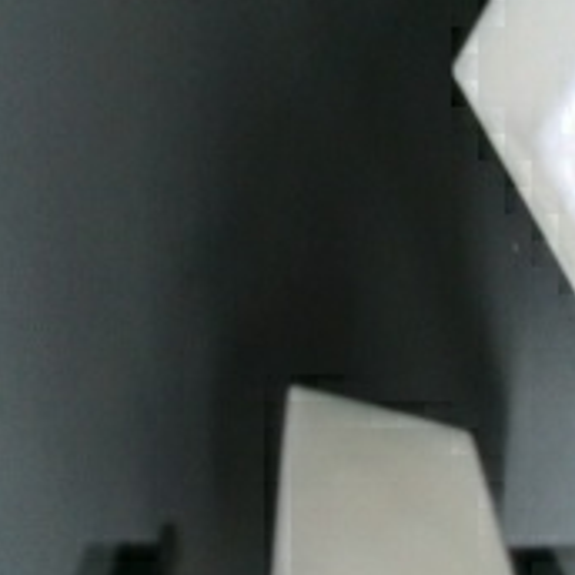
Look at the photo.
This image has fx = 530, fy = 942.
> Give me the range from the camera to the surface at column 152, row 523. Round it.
around 9 cm
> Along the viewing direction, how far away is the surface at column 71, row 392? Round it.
around 9 cm
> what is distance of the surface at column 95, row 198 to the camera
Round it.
around 8 cm
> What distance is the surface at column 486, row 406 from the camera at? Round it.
around 9 cm
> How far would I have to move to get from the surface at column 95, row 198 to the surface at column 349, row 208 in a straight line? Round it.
around 4 cm
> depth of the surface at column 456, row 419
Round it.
around 9 cm
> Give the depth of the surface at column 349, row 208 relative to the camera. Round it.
around 8 cm
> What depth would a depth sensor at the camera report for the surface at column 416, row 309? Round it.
around 8 cm
